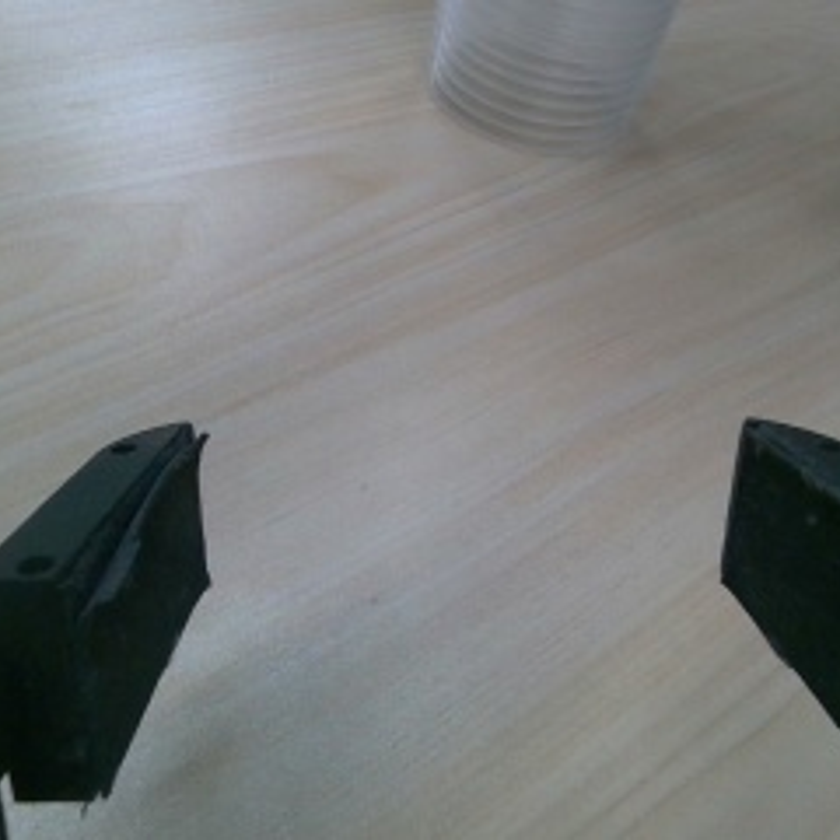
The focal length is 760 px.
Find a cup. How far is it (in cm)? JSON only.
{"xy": [544, 61], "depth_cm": 21.3}
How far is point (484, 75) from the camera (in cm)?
22.3
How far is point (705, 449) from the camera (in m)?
0.179
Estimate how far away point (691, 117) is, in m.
0.266
